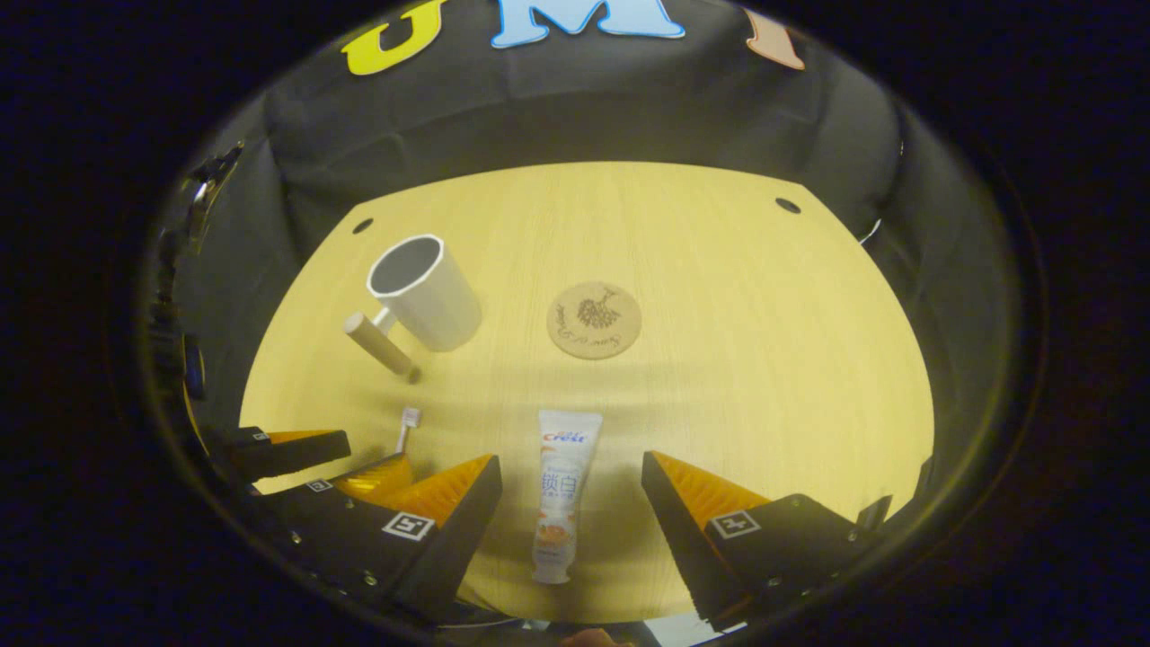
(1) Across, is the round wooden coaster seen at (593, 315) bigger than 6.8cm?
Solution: yes
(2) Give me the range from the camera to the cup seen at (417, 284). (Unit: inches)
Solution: It's roughly 7.6in from the lens.
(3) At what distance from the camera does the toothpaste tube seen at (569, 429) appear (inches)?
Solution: Approximately 8.2in.
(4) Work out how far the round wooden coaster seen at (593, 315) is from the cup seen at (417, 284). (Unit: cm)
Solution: Close to 16.9cm.
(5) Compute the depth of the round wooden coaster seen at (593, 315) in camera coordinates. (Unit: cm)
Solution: 28.9cm or so.
